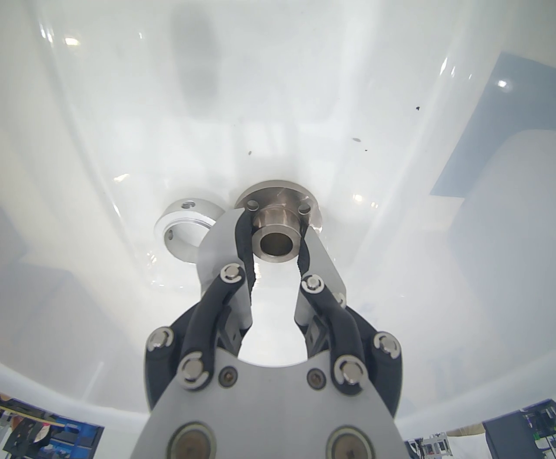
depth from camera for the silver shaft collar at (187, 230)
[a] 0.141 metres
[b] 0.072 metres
[a] 0.141 metres
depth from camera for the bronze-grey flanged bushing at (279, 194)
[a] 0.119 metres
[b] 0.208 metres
[a] 0.119 metres
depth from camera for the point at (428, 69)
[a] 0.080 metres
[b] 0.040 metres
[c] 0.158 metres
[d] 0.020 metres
[a] 0.080 metres
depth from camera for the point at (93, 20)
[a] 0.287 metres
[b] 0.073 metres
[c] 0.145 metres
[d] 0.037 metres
[b] 0.073 metres
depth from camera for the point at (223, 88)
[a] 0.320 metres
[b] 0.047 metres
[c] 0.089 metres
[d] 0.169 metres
[c] 0.089 metres
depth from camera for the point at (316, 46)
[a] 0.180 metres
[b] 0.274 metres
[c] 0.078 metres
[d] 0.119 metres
[c] 0.078 metres
